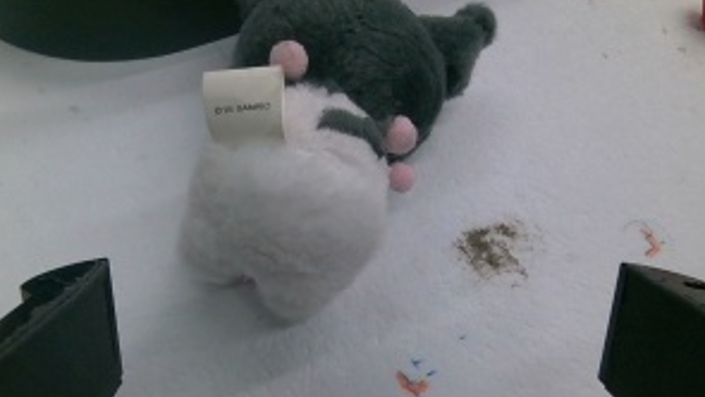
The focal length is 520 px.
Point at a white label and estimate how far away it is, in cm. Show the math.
Position in the image: (242, 92)
Endpoints: (207, 107), (280, 101)
Size in the image = √((280 − 207)² + (107 − 101)²) = 73 px
Physical size ≈ 1.6 cm
Distance from the camera = focal length × physical size / size in the image = 520 × 1.6 / 73 = 11.4 cm
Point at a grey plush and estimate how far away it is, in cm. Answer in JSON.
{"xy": [395, 56], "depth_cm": 13.8}
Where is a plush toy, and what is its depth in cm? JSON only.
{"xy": [285, 216], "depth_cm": 11.0}
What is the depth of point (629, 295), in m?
0.09
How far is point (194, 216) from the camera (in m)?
0.12
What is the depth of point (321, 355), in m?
0.14
